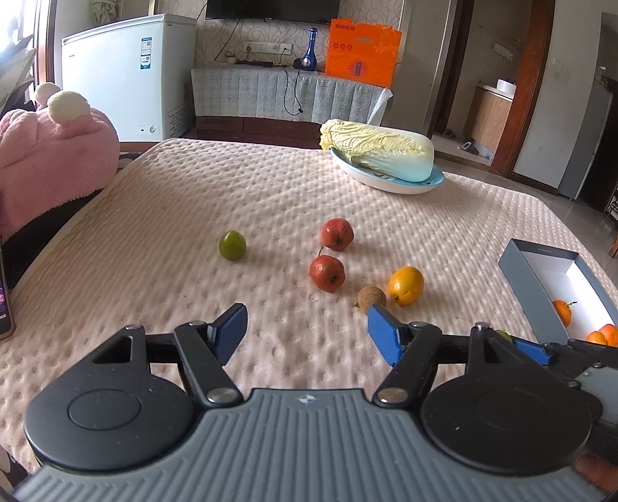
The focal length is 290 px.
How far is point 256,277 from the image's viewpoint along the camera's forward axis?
260 mm

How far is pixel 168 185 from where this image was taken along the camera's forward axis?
0.366m

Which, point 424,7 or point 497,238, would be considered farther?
point 424,7

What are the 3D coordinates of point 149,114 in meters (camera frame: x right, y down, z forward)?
(-0.940, -0.756, 1.397)

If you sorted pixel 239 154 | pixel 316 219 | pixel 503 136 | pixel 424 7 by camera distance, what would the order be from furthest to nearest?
1. pixel 503 136
2. pixel 424 7
3. pixel 239 154
4. pixel 316 219

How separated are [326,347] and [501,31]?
4.108 m

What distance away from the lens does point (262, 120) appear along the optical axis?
1660 mm

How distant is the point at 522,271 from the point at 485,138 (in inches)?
126.90

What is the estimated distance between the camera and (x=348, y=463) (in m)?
0.041

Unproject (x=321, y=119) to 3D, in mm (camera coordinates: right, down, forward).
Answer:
(78, -748, 1658)

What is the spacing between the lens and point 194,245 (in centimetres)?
27.9

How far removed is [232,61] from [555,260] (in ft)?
7.048

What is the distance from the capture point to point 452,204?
44.2 centimetres

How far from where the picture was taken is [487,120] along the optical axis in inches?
103.58

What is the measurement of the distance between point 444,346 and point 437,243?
0.924 ft

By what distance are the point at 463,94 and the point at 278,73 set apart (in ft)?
8.628

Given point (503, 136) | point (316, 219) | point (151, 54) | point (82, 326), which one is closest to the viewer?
point (82, 326)

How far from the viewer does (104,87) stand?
1.241 metres

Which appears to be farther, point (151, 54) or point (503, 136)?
point (503, 136)

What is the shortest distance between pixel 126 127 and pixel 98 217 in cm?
158.7

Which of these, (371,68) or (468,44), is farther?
(468,44)

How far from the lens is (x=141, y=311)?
0.671 feet

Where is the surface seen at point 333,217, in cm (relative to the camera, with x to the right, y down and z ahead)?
(3.1, -3.1, 35.8)
